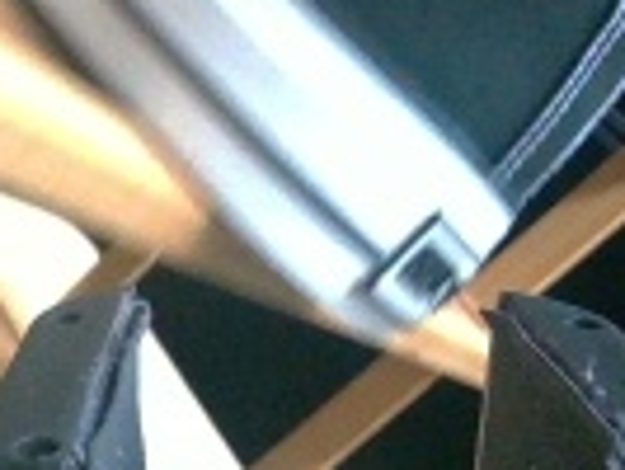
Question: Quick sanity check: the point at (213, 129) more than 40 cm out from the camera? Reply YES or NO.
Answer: NO

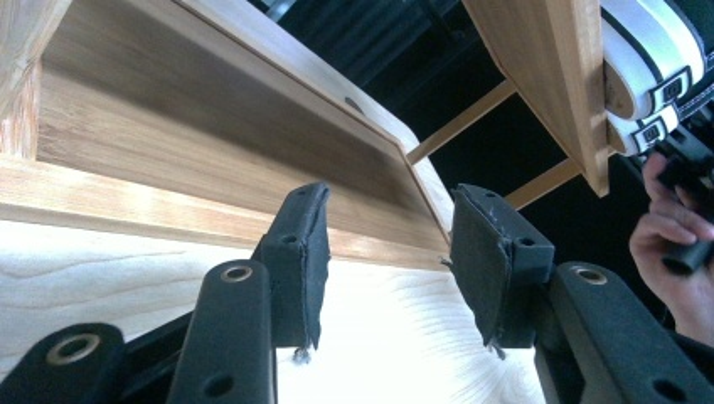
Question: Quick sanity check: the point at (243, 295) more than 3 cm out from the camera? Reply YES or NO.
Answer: YES

